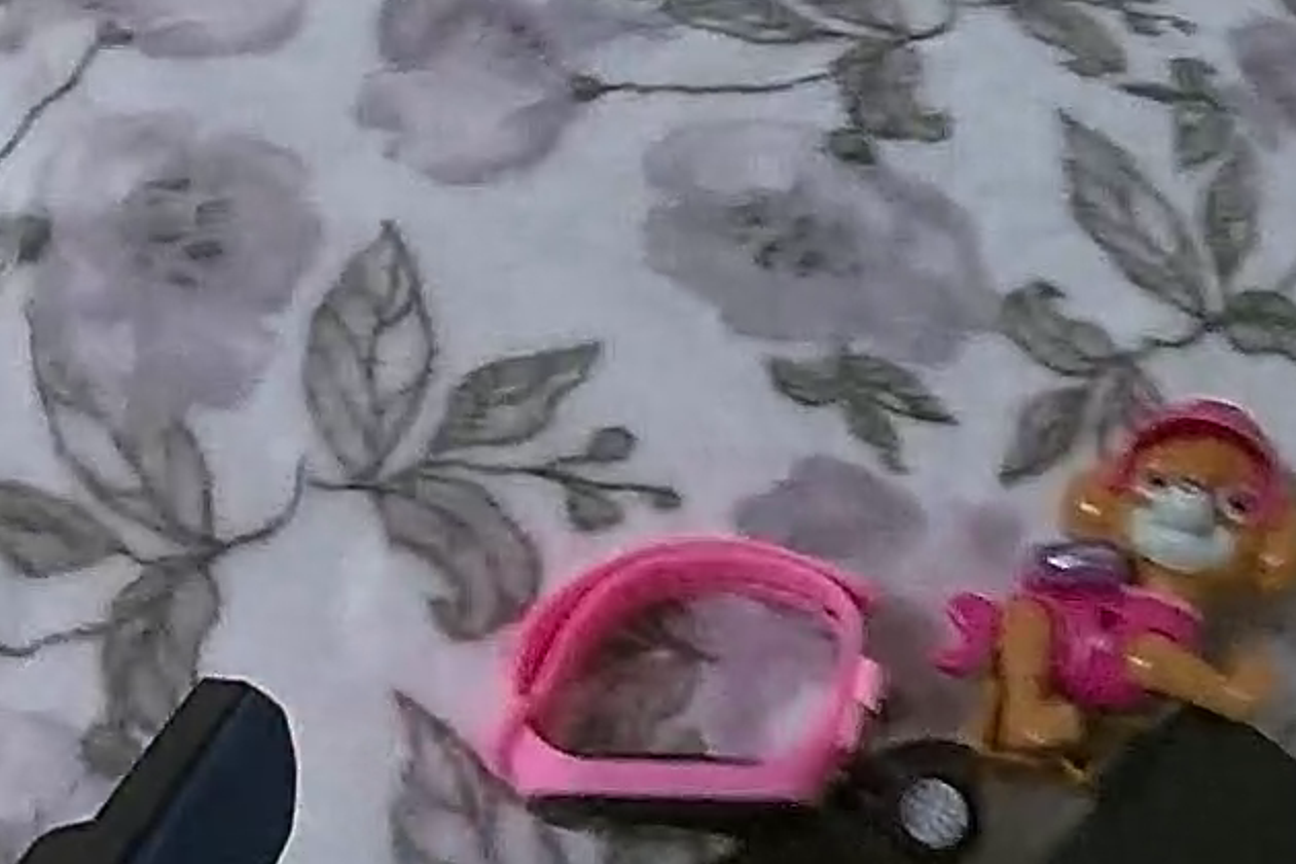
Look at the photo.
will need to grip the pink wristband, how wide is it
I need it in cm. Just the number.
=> 6.1
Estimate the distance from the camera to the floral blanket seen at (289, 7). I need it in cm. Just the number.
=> 26.8
